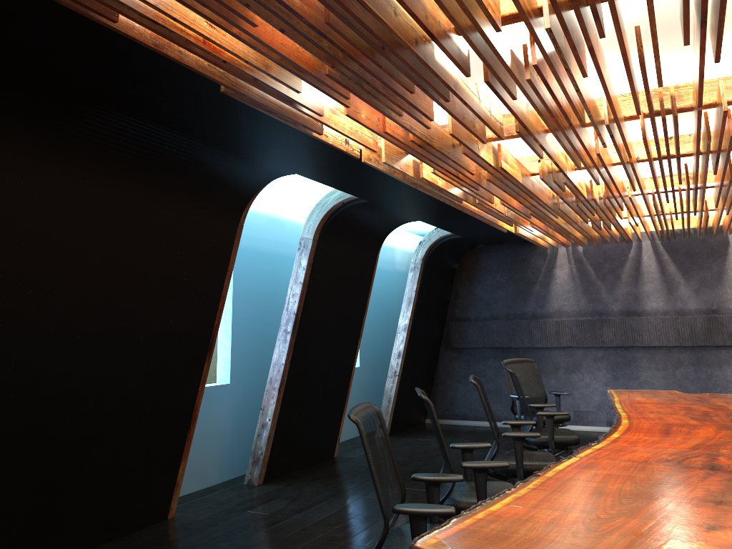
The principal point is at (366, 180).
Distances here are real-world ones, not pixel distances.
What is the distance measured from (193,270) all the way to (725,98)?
14.0 feet

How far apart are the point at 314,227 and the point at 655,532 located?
506cm

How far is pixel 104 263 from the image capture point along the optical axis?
4.66 metres

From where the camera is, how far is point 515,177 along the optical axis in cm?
556

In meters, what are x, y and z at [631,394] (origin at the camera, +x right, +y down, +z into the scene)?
(3.15, 2.54, 7.43)

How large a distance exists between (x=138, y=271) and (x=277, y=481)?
345 centimetres

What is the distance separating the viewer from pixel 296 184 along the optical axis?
27.8 ft

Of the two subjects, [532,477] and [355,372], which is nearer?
[532,477]

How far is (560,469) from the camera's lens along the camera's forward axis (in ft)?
11.9

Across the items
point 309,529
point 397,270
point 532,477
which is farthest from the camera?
point 397,270

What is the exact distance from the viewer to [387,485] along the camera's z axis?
3.37 metres

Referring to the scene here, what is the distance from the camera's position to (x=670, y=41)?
4411 millimetres

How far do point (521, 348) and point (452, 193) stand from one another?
18.3 ft

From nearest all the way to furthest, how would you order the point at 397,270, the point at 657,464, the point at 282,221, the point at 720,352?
the point at 657,464 < the point at 282,221 < the point at 720,352 < the point at 397,270

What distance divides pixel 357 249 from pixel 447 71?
4.89 meters

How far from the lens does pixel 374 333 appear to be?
10.9 metres

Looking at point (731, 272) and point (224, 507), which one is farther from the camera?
point (731, 272)

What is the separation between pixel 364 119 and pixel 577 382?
7.92 meters

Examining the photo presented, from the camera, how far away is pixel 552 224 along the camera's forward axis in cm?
810

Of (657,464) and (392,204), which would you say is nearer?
(657,464)

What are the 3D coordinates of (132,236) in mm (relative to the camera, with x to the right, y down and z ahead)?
(-1806, 432, 4852)

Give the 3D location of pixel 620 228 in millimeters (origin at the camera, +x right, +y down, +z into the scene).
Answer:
(3654, 689, 9013)

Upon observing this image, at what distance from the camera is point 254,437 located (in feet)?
22.9
